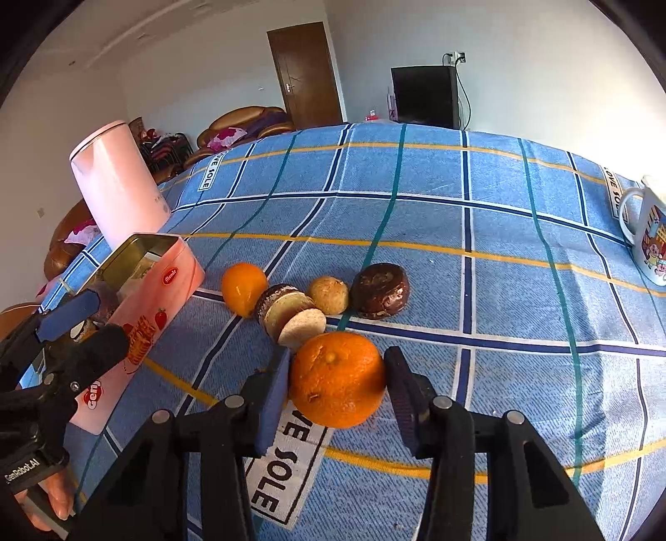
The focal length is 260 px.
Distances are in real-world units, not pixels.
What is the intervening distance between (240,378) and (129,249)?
0.259m

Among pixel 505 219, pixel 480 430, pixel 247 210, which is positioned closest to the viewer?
pixel 480 430

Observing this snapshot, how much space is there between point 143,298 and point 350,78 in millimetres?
3992

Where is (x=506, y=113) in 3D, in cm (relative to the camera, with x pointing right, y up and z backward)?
(86.8, 88.2, -85.5)

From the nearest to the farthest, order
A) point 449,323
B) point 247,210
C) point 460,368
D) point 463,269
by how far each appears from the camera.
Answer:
point 460,368, point 449,323, point 463,269, point 247,210

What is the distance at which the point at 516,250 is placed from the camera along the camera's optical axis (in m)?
0.174

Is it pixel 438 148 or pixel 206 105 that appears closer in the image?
pixel 438 148

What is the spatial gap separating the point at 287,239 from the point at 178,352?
0.461 ft

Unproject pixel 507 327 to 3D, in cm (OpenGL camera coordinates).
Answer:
(10.7, -2.5, -13.3)

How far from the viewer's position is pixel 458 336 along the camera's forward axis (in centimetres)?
13.8

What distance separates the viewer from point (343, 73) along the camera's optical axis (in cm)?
291.8

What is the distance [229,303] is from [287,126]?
133.19 inches

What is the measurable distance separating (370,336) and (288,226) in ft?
0.505

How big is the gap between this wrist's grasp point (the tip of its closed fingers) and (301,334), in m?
0.023

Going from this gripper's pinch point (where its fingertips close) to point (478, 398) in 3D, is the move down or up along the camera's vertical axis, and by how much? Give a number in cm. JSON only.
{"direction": "down", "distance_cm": 2.2}

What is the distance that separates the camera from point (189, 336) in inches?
6.87

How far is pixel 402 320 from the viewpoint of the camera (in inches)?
6.09

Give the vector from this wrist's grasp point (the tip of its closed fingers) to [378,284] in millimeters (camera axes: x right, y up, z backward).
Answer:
(24, 38, -22)

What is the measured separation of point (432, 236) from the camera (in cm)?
20.3

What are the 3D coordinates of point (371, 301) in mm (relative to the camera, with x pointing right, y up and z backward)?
(20, -9, -146)

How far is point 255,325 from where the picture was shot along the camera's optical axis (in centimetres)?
17.1

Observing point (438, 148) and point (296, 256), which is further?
point (438, 148)

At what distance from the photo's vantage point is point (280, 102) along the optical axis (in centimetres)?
325.4

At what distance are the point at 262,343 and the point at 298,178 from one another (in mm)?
224

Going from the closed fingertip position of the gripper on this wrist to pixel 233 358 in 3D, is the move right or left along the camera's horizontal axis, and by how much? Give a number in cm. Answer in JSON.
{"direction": "left", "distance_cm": 6.9}

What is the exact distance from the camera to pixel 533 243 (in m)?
0.176

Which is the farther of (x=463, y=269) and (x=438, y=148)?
(x=438, y=148)
